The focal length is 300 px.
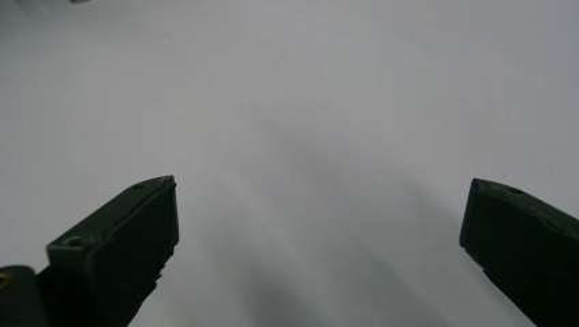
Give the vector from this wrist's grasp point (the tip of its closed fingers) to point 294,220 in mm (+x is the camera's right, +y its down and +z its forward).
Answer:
(-7, 19, 24)

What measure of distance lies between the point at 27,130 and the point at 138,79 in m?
0.070

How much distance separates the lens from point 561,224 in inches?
2.51

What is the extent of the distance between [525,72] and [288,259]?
18.8cm

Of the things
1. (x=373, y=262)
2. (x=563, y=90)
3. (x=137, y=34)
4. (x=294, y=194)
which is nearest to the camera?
(x=373, y=262)

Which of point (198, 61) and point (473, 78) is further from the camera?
point (198, 61)

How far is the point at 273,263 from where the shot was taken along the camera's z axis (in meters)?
0.126

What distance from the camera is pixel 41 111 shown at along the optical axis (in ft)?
0.612

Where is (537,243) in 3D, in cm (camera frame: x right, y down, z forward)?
(5.6, 1.8, 6.7)

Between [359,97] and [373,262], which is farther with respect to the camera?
[359,97]

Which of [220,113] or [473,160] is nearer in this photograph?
[473,160]

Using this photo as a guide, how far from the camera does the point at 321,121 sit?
0.170 metres

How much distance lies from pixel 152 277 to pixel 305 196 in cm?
8.1

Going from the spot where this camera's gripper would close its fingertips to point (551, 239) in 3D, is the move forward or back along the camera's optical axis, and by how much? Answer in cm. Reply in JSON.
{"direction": "back", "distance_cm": 4.9}

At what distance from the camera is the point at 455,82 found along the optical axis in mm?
184

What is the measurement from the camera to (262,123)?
0.562 ft

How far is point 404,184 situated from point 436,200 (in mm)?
16

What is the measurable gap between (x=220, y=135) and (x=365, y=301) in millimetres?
111

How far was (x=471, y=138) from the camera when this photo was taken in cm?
15.8

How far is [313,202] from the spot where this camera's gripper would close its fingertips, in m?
0.031

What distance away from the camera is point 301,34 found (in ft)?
0.721

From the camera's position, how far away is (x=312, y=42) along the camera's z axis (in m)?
0.213

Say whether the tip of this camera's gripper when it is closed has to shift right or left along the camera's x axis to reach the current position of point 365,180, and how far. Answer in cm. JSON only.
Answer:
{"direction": "right", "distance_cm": 2.9}

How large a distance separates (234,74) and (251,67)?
0.51 inches

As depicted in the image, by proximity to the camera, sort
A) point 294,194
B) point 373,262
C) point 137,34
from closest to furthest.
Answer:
point 373,262 < point 294,194 < point 137,34

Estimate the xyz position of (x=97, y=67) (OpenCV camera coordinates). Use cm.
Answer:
(-13.6, -6.8, 20.9)

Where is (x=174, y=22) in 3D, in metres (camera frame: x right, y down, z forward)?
(-0.093, -0.114, 0.237)
